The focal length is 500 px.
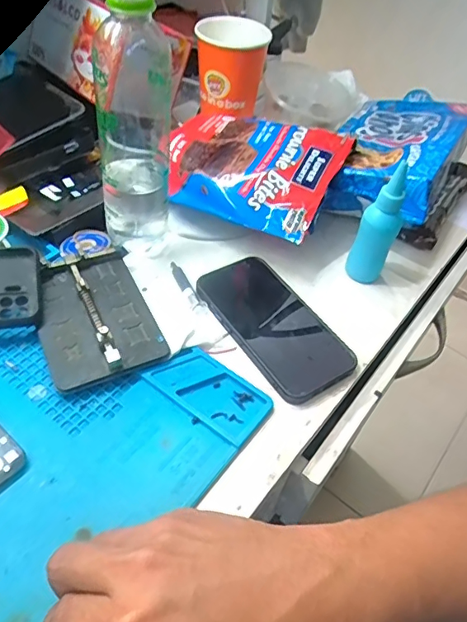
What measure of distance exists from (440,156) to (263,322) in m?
0.263

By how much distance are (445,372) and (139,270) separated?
44.84 inches

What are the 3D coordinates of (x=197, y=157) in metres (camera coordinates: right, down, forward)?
(-0.038, -0.163, 0.525)

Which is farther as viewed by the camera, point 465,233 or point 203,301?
point 465,233

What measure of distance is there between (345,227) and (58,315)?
319mm

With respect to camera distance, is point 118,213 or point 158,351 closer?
point 158,351

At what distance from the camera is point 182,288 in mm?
455

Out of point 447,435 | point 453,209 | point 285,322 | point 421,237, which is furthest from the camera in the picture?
point 447,435

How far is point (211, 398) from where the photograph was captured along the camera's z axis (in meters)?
0.382

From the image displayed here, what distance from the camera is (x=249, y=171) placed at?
0.502 metres

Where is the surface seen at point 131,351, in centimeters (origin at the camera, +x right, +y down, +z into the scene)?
(-8.0, 3.1, 38.7)

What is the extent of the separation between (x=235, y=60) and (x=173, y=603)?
55.6 centimetres

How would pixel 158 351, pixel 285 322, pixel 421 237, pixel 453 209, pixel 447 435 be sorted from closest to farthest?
pixel 158 351 < pixel 285 322 < pixel 421 237 < pixel 453 209 < pixel 447 435

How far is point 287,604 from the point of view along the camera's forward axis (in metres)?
0.220

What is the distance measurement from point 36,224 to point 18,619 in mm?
336

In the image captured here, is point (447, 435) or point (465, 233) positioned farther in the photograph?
point (447, 435)

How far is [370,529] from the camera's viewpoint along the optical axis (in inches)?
10.59

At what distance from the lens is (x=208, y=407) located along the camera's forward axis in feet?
1.238

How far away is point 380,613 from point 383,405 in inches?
44.32

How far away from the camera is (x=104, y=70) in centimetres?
52.6

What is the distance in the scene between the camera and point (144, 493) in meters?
0.324

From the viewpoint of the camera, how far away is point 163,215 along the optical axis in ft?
1.542

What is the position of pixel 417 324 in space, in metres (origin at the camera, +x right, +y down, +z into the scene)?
(0.184, 0.014, 0.494)
